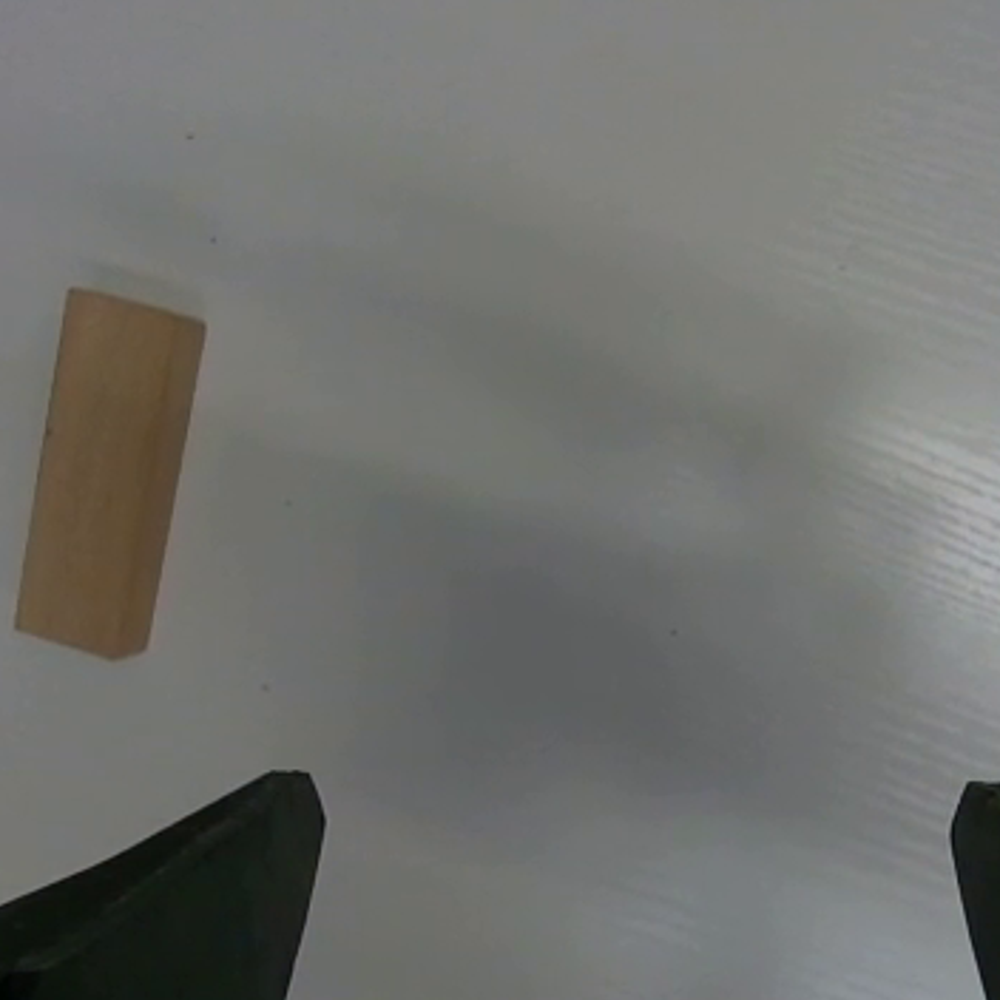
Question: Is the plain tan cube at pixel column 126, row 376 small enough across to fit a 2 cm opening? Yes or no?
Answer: No

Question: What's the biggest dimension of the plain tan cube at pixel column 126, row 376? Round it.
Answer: Roughly 9 cm

